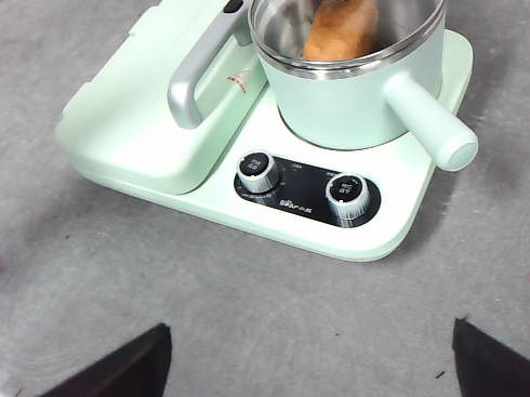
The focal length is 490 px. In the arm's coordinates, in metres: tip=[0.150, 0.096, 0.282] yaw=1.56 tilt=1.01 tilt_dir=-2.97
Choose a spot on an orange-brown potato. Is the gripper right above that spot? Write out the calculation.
Orange-brown potato: pixel (341, 28)
Where the gripper would land: below the picture
Gap right in the picture ≈ -0.008 m
Gap up in the picture ≈ 0.297 m
Picture right, in the arm's axes = (cos(yaw), sin(yaw)) = (cos(1.56), sin(1.56)) = (0.011, 1.000)
Picture up, in the arm's axes = (-sin(yaw), cos(yaw)) = (-1.000, 0.011)
Move = gap right × picture right + gap up × picture up = -0.008 × (0.011, 1.000) + 0.297 × (-1.000, 0.011) = (-0.297, -0.005) m
New position = tip + move = (0.150, 0.096) + (-0.297, -0.005) = (-0.147, 0.091) m
Distance to move = √((-0.297)² + (-0.005)²) = 0.297 m
Lined up (within 0.02 m)? 0.297 ≥ 0.02, so no
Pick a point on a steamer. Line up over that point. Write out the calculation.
Steamer: pixel (352, 97)
Where the gripper would land: below the picture
Gap right in the picture ≈ -0.007 m
Gap up in the picture ≈ 0.241 m
Picture right, in the arm's axes = (cos(yaw), sin(yaw)) = (cos(1.56), sin(1.56)) = (0.011, 1.000)
Picture up, in the arm's axes = (-sin(yaw), cos(yaw)) = (-1.000, 0.011)
Move = gap right × picture right + gap up × picture up = -0.007 × (0.011, 1.000) + 0.241 × (-1.000, 0.011) = (-0.241, -0.004) m
New position = tip + move = (0.150, 0.096) + (-0.241, -0.004) = (-0.091, 0.092) m
Distance to move = √((-0.241)² + (-0.004)²) = 0.241 m
Already lined up (within 0.02 m)? 0.241 ≥ 0.02, so no
